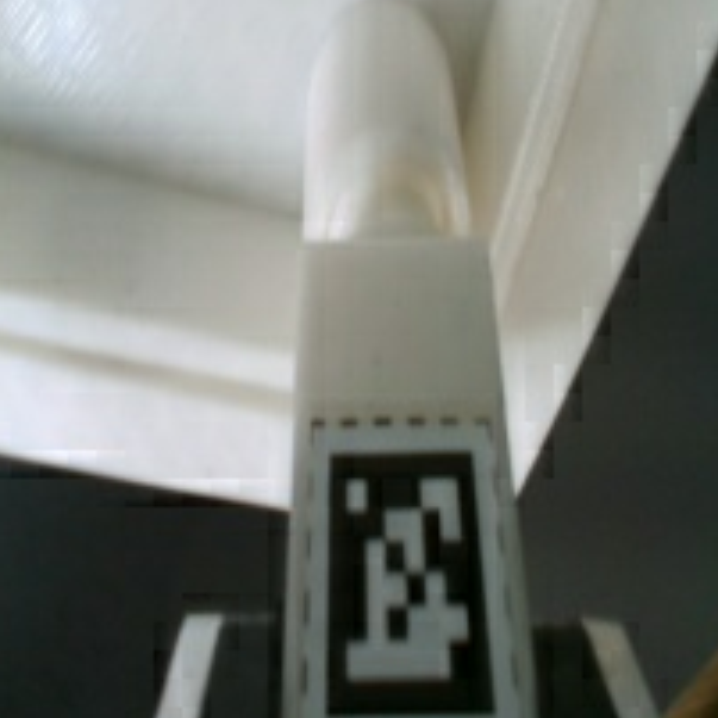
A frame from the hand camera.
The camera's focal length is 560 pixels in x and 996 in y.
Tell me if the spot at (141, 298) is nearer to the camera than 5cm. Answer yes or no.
no
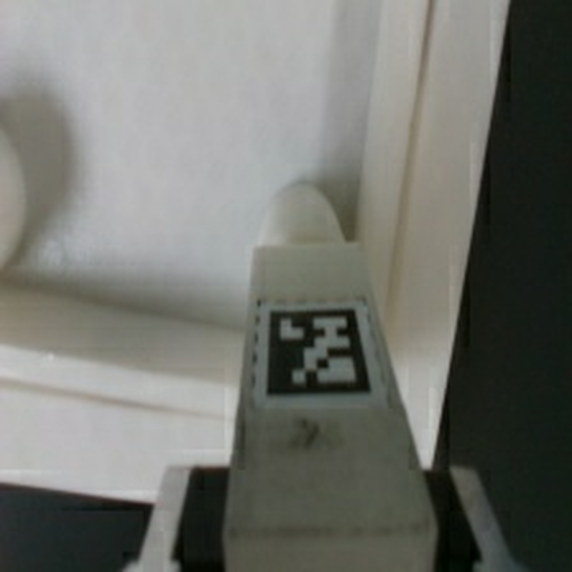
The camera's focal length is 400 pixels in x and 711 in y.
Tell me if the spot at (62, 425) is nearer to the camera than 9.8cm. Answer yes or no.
no
